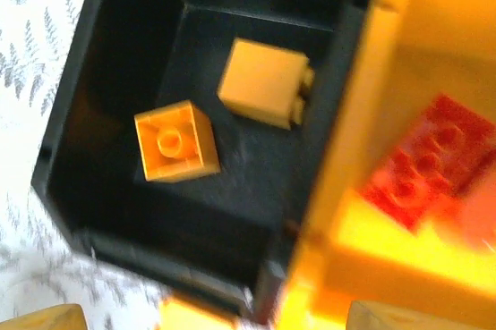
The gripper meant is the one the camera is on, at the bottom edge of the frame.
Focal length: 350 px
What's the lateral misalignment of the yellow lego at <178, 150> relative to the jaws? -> left by 18 mm
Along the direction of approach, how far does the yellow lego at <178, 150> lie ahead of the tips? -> 102 mm
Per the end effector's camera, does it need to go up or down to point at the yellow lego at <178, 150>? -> up
